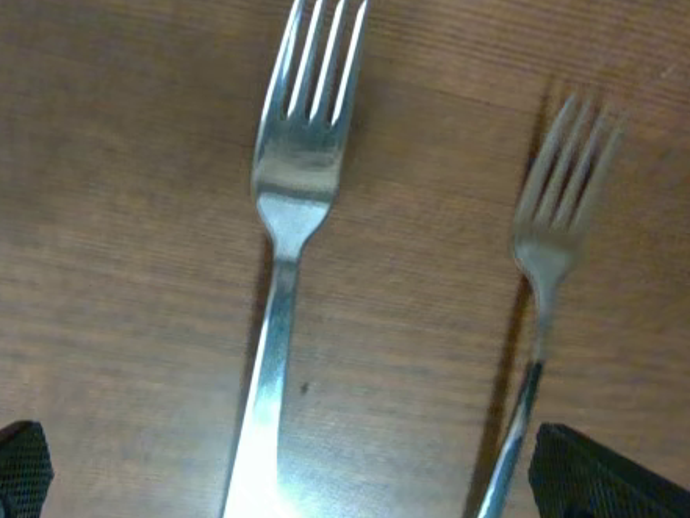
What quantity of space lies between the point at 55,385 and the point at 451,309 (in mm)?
123

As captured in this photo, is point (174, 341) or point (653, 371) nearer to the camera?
point (174, 341)

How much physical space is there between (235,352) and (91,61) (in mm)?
94

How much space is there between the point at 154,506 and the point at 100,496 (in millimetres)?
16

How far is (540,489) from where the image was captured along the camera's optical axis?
0.10 meters

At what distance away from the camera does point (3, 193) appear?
133 millimetres

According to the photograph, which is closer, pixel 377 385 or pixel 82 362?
pixel 82 362

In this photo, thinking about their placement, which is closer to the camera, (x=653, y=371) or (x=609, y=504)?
(x=609, y=504)

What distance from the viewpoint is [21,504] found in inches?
3.15

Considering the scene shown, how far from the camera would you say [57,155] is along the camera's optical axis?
136 mm

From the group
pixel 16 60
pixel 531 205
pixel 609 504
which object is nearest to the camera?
pixel 609 504

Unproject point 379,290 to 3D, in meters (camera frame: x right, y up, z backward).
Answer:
(0.010, -0.010, -0.161)

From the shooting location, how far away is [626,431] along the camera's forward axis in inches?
7.32

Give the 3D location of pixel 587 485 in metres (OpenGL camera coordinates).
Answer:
(0.037, -0.035, -0.082)

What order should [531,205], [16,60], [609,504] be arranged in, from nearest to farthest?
[609,504], [16,60], [531,205]

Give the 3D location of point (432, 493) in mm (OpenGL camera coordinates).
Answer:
(28, -77, -170)

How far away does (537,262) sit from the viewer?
0.17 meters

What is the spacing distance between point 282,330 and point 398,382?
41mm

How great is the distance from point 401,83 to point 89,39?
93 millimetres

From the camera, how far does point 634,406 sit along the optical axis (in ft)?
0.61

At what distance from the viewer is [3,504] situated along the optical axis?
7.5 centimetres

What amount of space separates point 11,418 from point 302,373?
0.285 feet

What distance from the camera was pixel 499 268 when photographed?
17.1 cm
